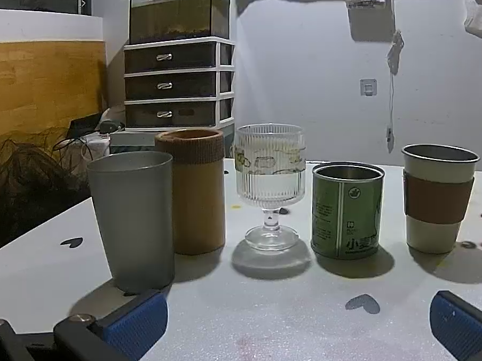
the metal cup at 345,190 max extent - 101 mm
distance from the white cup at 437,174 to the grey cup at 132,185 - 274 mm
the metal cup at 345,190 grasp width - 67 mm
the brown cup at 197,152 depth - 366 mm
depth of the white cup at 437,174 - 367 mm
